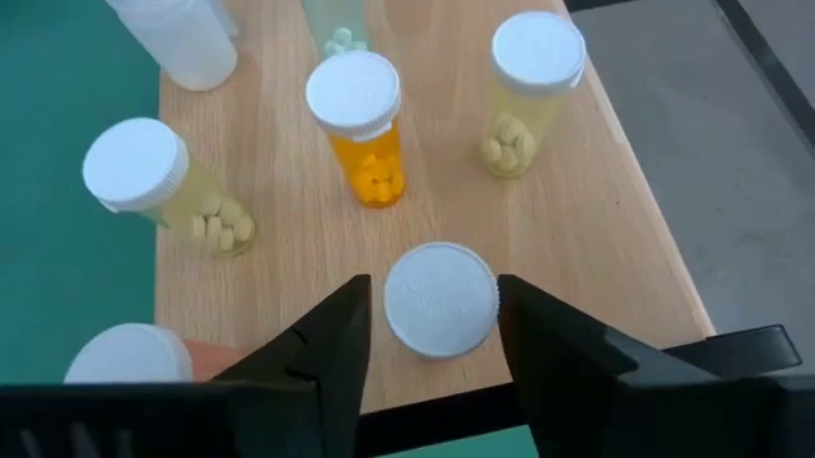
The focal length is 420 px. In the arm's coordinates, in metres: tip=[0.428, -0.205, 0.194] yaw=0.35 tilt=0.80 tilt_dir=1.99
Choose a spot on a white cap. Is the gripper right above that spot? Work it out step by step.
White cap: pixel (439, 285)
Where the gripper would land: (444, 297)
Error right in the picture ≈ -0.001 m
Error up in the picture ≈ -0.001 m
Picture right, in the arm's axes = (cos(yaw), sin(yaw)) = (cos(0.35), sin(0.35)) = (0.939, 0.343)
Picture up, in the arm's axes = (-sin(yaw), cos(yaw)) = (-0.343, 0.939)
Move = error right · picture right + error up · picture up = -0.001 · (0.939, 0.343) + (-0.001) · (-0.343, 0.939) = (-0.001, -0.001) m
Goal = tip + move = (0.428, -0.205) + (-0.001, -0.001) = (0.427, -0.206) m
Distance to move = √((-0.001)² + (-0.001)²) = 0.001 m
Lined up (within 0.02 m)? 0.001 < 0.02, so yes
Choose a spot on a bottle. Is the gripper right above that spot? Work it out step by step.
Bottle: pixel (148, 180)
Where the gripper would land: (444, 297)
Error right in the picture ≈ -0.077 m
Error up in the picture ≈ 0.028 m
Picture right, in the arm's axes = (cos(yaw), sin(yaw)) = (cos(0.35), sin(0.35)) = (0.939, 0.343)
Picture up, in the arm's axes = (-sin(yaw), cos(yaw)) = (-0.343, 0.939)
Move = error right · picture right + error up · picture up = -0.077 · (0.939, 0.343) + 0.028 · (-0.343, 0.939) = (-0.082, 0.000) m
Goal = tip + move = (0.428, -0.205) + (-0.082, 0.000) = (0.346, -0.205) m
Distance to move = √((-0.082)² + 0.000²) = 0.082 m
Lined up (within 0.02 m)? 0.082 ≥ 0.02, so no
